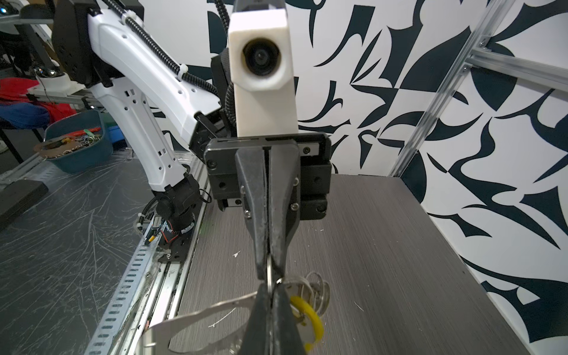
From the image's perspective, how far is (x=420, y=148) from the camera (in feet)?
2.403

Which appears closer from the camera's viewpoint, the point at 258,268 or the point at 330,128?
the point at 258,268

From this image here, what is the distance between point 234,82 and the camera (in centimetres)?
11.7

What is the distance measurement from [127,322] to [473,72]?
1017 mm

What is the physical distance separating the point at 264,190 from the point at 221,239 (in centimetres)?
43.3

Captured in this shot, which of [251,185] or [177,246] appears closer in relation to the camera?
[251,185]

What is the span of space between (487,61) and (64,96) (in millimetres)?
1601

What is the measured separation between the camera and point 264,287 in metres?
0.087

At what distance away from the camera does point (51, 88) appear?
92.1 cm

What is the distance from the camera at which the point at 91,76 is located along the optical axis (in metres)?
0.303

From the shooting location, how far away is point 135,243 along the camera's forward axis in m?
0.475

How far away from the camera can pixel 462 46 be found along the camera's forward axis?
1.869 feet

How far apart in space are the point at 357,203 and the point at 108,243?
0.697 m

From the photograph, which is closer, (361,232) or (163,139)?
(163,139)

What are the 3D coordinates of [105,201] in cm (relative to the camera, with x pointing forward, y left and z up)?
(55.4, 46.3, -5.6)

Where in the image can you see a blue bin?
(77, 144)

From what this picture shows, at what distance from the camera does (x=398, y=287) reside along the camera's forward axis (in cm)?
46.7

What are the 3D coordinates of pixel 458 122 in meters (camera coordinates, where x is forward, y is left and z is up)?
(0.602, -0.570, 0.164)
